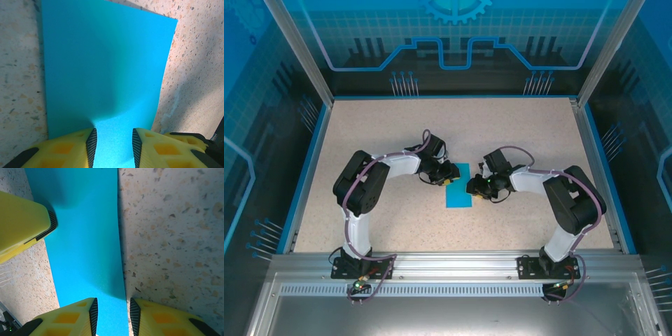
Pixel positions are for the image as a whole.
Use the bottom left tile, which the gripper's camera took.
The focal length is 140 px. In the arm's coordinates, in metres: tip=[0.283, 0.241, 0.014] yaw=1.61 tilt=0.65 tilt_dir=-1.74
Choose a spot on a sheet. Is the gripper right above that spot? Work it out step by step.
Sheet: at (84, 238)
Going straight down, the gripper lands at: (120, 299)
Offset right in the image: about -0.031 m
Offset up in the image: about 0.040 m
Image right, in the arm's axes = (cos(yaw), sin(yaw)) = (cos(1.61), sin(1.61)) = (-0.039, 0.999)
Image up, in the arm's axes = (-sin(yaw), cos(yaw)) = (-0.999, -0.039)
Move = offset right * image right + offset up * image up = -0.031 * (-0.039, 0.999) + 0.040 * (-0.999, -0.039) = (-0.039, -0.033) m
Target = tip + move = (0.283, 0.241) + (-0.039, -0.033) = (0.244, 0.208) m
Distance to move = sqrt((-0.039)^2 + (-0.033)^2) = 0.051 m
Lined up (within 0.02 m)? 0.051 >= 0.02, so no
